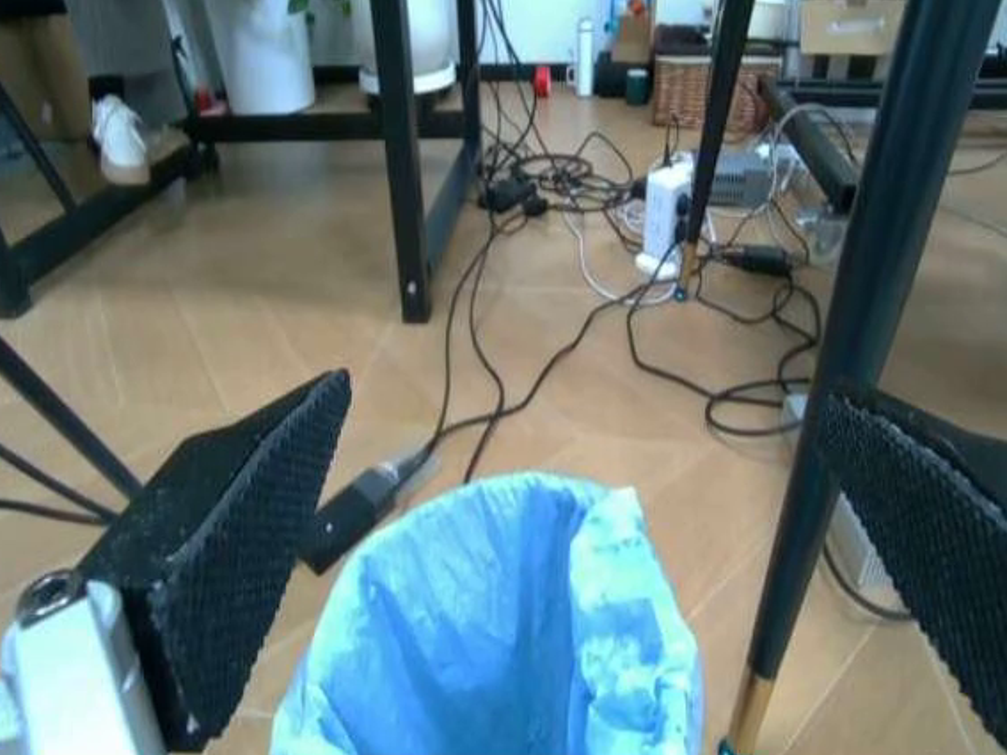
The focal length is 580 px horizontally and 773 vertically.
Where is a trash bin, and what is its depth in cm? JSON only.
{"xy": [507, 636], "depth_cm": 42.9}
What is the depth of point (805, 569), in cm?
45.5
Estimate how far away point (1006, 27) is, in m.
2.11
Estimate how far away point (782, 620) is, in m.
0.47
